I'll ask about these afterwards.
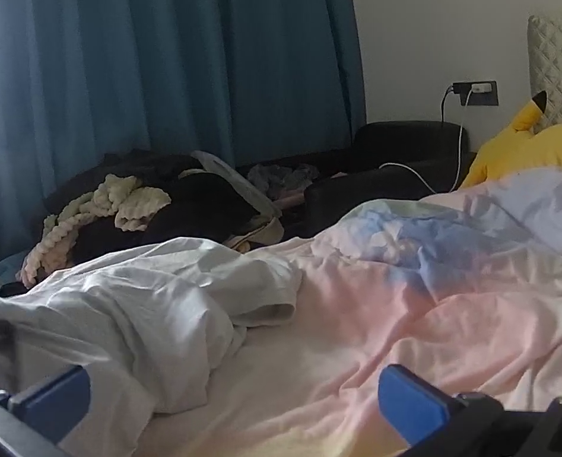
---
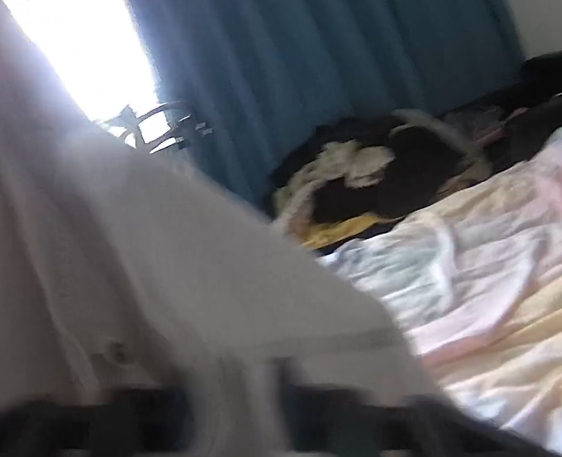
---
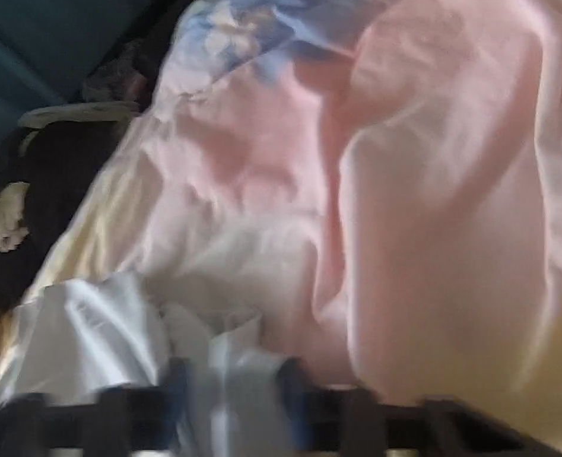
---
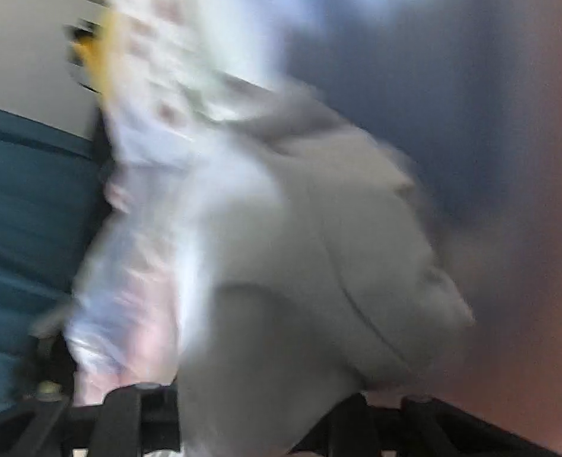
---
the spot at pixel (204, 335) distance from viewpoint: 85 mm
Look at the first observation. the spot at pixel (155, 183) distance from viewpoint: 1315 mm
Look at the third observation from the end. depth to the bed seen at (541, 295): 469 mm
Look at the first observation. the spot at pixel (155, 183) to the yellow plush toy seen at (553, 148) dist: 1080 mm
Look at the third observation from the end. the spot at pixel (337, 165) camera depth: 1542 mm
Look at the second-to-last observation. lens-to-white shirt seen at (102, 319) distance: 199 mm
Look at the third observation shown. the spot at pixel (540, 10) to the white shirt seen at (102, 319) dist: 278 mm
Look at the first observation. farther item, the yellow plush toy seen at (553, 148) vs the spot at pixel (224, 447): The yellow plush toy seen at (553, 148)
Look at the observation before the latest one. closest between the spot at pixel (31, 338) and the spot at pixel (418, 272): The spot at pixel (418, 272)
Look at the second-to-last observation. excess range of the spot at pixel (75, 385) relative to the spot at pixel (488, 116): 44 mm
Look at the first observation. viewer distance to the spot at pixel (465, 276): 500 mm
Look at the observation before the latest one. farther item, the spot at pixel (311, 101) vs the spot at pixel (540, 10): The spot at pixel (311, 101)
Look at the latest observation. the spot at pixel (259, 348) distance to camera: 85 mm
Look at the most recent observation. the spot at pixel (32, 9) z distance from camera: 1121 mm
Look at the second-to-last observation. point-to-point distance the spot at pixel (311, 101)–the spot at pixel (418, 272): 139 mm
